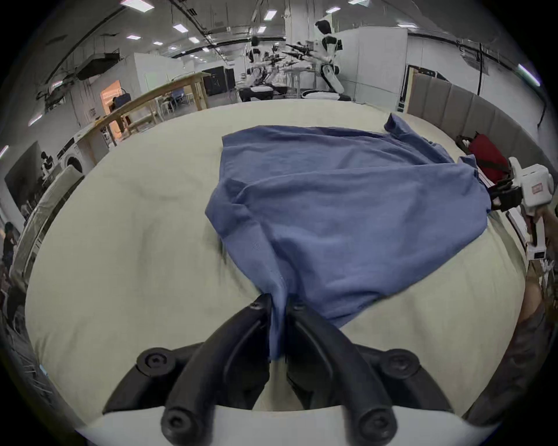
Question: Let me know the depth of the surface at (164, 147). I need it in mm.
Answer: About 347 millimeters.

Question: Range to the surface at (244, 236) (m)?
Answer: It's 0.162 meters away.

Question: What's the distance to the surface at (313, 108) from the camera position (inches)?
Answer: Maybe 20.5 inches.

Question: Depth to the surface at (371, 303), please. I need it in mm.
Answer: I'd say 136 millimeters.

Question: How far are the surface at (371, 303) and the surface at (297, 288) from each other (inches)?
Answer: Approximately 3.1 inches.

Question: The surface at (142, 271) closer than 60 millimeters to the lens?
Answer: no

